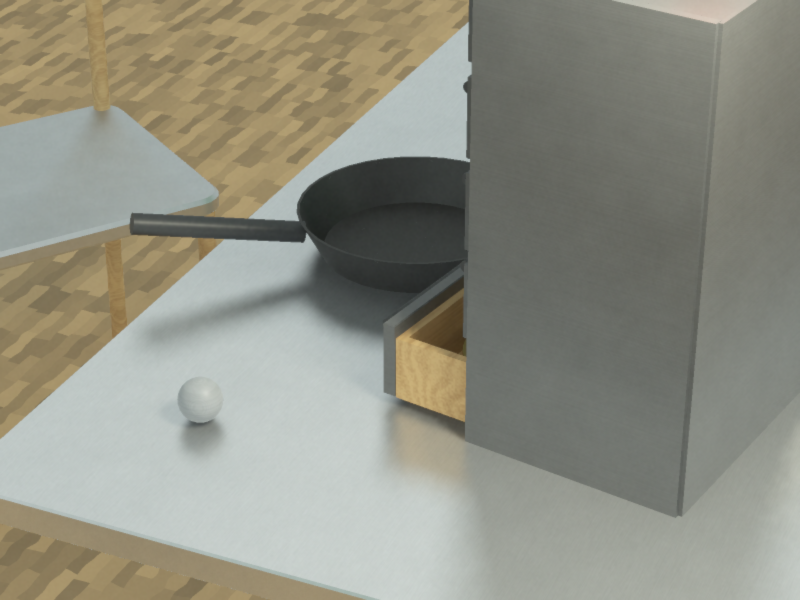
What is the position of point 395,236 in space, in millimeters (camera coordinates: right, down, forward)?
(-5, -65, 2038)

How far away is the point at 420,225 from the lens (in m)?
2.06

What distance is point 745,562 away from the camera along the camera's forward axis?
5.133ft

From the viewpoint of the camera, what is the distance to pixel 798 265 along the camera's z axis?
168.6cm

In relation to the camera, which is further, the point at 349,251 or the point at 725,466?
the point at 349,251

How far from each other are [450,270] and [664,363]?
0.40 metres

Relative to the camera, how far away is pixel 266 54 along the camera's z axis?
4718 mm

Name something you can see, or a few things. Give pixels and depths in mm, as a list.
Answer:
- pan (360, 222): 2065 mm

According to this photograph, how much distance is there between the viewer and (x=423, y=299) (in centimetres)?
176.5

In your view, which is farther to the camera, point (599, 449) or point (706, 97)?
point (599, 449)

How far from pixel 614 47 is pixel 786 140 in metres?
0.20

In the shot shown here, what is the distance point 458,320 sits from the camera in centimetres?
180.2

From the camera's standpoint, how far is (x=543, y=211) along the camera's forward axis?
5.132ft

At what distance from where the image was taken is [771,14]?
1.48m

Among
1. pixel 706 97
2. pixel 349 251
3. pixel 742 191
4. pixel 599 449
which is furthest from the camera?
pixel 349 251

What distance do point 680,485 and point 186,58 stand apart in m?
3.26

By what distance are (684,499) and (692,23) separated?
1.332 feet

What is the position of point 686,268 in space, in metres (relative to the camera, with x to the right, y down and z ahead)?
(0.216, -0.024, 1.509)
